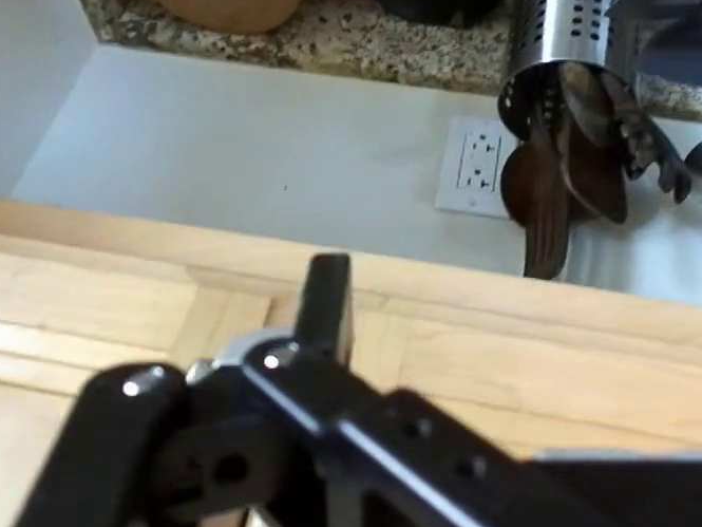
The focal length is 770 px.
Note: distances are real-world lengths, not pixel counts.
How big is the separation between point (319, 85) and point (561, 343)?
562mm

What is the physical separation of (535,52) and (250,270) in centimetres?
40.2

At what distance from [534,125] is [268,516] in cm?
57.3

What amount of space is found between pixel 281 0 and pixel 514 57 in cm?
24.1

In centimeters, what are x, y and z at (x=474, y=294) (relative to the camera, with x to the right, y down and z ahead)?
(4.9, 1.2, 30.2)

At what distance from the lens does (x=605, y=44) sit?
0.59m

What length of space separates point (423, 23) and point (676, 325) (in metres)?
0.57

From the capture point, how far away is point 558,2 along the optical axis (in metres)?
0.63

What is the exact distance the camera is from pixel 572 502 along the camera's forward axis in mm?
77

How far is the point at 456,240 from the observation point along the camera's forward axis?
0.68 metres

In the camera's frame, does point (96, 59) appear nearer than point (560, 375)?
No

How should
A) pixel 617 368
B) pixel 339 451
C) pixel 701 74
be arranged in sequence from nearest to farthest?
pixel 339 451 < pixel 617 368 < pixel 701 74

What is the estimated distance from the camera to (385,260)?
0.32m

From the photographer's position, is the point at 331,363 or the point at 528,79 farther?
the point at 528,79

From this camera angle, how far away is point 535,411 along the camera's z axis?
0.26m

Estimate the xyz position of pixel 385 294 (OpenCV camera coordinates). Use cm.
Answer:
(1.4, 1.2, 30.4)

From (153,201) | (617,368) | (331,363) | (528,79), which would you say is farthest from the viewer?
(153,201)

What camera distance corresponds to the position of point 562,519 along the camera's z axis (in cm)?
7.4

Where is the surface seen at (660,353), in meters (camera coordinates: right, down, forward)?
(0.109, 0.032, 0.267)

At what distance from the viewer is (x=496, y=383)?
262mm

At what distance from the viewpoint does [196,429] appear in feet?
0.37

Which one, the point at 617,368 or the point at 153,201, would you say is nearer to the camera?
the point at 617,368
